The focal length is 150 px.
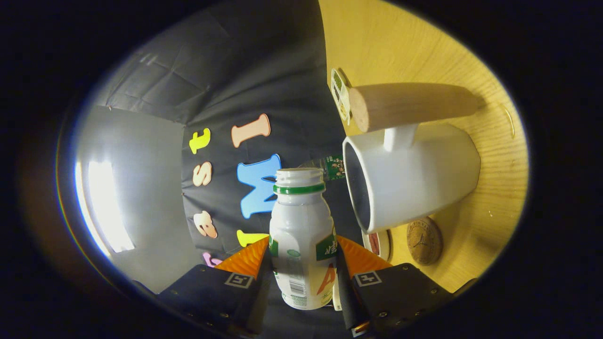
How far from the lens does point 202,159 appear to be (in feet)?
3.009

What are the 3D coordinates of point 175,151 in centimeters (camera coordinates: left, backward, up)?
(123.8, -106.3, 26.3)

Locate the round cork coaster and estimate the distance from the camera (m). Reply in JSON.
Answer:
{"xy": [424, 240], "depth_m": 0.121}

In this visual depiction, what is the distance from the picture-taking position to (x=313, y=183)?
0.102 metres

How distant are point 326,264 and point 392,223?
0.216 ft

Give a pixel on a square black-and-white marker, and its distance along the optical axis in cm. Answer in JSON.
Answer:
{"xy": [239, 280], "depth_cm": 5.9}

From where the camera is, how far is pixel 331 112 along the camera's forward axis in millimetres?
740

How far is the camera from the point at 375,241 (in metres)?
0.292

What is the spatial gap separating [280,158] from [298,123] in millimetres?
240

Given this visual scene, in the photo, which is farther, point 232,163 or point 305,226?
point 232,163

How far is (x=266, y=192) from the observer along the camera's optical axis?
0.771 meters

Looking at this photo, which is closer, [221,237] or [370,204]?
[370,204]

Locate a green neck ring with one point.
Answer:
(300, 189)

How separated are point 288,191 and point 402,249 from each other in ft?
0.765

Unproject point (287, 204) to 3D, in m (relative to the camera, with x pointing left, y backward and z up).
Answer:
(0.012, -0.101, -0.022)

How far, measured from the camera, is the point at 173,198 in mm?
1006

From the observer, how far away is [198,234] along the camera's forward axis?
34.43 inches

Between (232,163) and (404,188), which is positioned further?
(232,163)

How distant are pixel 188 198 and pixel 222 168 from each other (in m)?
0.460

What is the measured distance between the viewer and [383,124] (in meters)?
0.051
